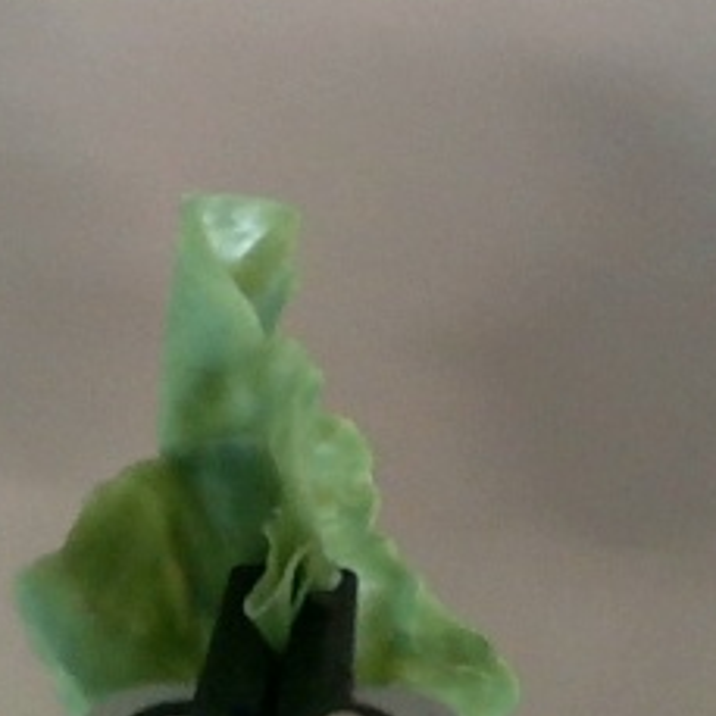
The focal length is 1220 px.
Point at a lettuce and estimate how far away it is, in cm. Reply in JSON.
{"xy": [254, 476], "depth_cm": 16.0}
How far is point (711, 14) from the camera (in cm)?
27.4
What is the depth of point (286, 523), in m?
0.155
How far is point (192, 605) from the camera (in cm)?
15.6
